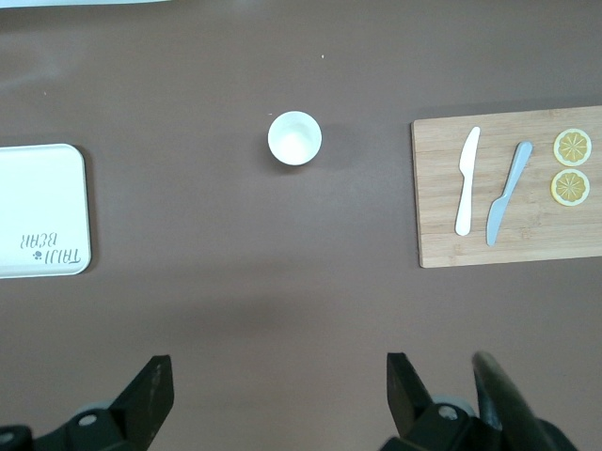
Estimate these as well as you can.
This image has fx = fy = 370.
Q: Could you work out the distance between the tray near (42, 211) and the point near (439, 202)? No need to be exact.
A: 67 centimeters
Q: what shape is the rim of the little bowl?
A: the rim of the little bowl is round.
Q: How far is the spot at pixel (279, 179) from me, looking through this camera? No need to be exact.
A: 61 centimeters
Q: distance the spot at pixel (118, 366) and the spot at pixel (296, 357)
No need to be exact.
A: 31 centimeters
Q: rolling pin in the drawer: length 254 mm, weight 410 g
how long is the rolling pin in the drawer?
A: 254 mm
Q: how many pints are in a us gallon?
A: there are 8 pints in a us gallon.
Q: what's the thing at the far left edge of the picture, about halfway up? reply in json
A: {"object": "white tray with writing on it"}
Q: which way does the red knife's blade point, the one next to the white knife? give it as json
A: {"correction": "the knife next to the white one is light blue, not red", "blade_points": "down, toward the bottom of the picture"}
